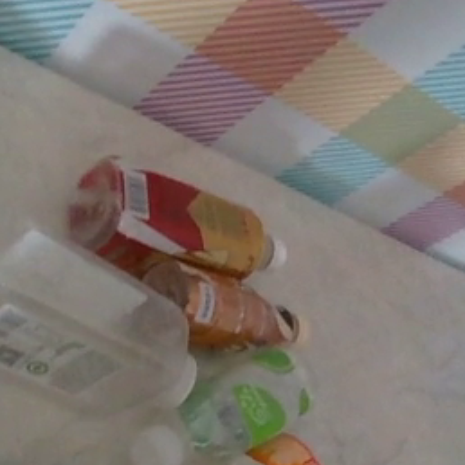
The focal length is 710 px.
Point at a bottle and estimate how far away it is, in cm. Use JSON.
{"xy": [134, 217], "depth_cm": 47.0}
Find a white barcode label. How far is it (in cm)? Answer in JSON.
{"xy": [134, 181], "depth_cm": 48.1}
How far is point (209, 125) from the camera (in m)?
0.651
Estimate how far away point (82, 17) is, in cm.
53.2
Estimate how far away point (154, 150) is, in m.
0.607
